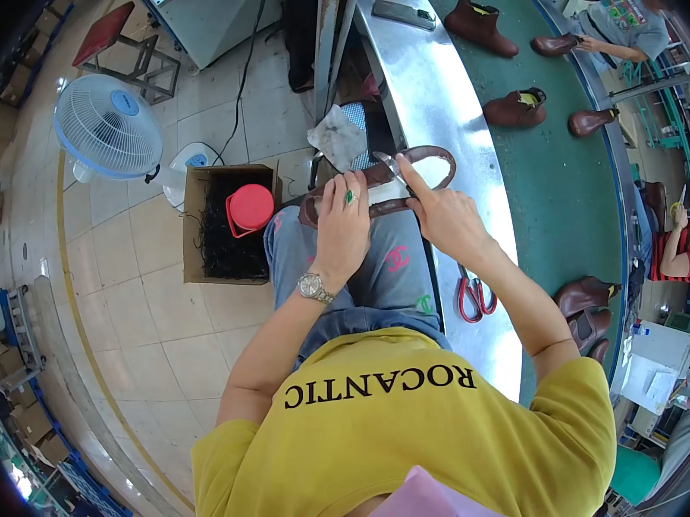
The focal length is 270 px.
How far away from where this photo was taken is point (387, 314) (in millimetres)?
469

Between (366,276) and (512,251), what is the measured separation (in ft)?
1.166

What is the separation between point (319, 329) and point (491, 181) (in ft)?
1.618

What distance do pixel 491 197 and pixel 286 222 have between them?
45.4cm

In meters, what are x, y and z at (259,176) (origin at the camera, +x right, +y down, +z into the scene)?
(-0.323, -0.311, 0.930)

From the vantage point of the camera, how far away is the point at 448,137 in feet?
1.664

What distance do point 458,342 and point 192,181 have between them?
1015 millimetres

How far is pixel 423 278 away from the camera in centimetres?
51.7

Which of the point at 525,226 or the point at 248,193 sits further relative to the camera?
the point at 248,193

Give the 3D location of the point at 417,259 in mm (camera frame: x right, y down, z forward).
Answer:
(142, 2, 507)

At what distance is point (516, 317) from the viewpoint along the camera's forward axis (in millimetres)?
276

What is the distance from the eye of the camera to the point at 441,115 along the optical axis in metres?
0.501

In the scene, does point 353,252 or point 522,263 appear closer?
point 353,252

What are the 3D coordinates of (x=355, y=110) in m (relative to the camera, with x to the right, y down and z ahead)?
(0.030, -0.473, 0.750)

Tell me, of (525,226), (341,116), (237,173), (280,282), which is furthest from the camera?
(237,173)

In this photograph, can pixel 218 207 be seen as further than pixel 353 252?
Yes

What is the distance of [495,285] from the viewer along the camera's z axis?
0.267 metres

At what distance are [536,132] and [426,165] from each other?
1.683 ft

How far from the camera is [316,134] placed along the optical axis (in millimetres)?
755

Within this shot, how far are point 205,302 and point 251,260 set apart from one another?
1.437 ft

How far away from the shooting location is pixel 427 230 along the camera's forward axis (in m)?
0.311

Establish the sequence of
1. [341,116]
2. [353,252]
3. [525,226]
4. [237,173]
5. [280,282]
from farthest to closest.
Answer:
[237,173] → [341,116] → [525,226] → [280,282] → [353,252]

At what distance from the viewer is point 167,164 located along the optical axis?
3.531ft
